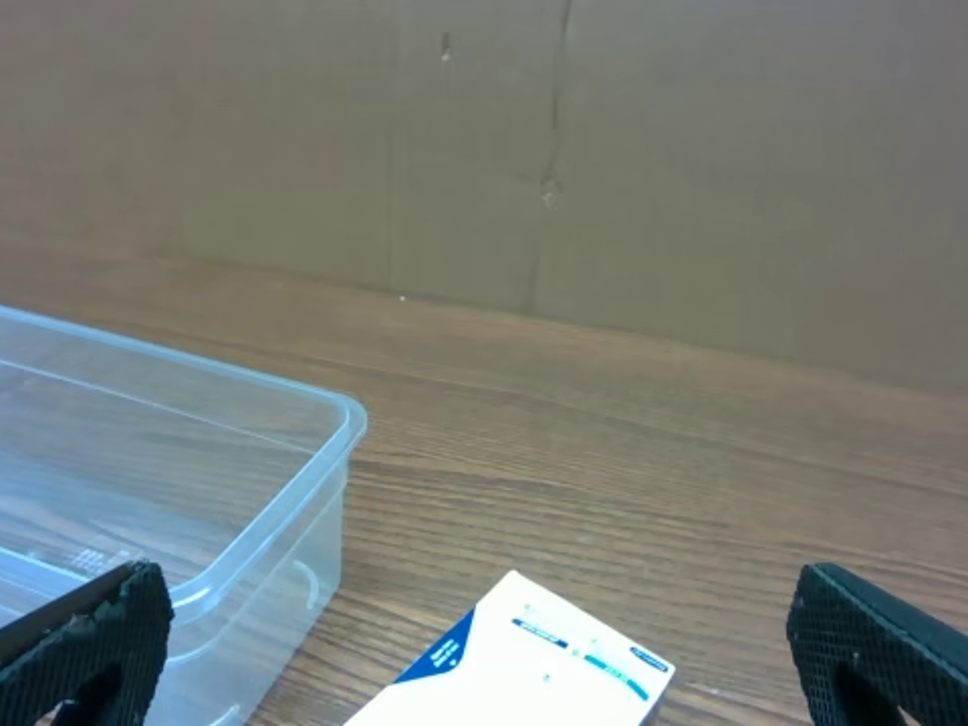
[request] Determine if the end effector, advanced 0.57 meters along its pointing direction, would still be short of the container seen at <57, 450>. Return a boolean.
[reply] false
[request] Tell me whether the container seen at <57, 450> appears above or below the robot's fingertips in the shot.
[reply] above
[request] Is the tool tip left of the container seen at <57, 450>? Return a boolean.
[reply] false
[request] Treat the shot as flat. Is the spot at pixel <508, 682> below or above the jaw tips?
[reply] below
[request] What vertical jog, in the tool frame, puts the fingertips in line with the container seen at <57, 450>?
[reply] down: 0.136 meters
